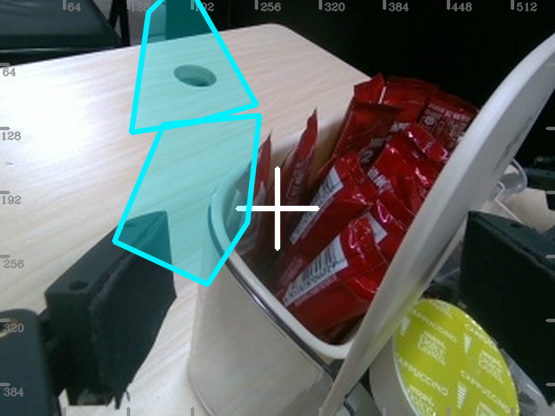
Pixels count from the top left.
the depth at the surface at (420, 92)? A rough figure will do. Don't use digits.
Nineteen centimetres
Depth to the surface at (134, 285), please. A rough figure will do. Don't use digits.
Eight centimetres
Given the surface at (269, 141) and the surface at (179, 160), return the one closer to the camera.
The surface at (269, 141)
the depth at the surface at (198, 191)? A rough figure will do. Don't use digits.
Thirty-two centimetres
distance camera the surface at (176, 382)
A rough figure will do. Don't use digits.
Twenty-one centimetres
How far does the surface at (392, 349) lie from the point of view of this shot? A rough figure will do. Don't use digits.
Thirteen centimetres
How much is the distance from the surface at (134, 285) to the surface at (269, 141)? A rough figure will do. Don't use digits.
Seven centimetres
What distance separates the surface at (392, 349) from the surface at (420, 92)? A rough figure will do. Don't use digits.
Thirteen centimetres
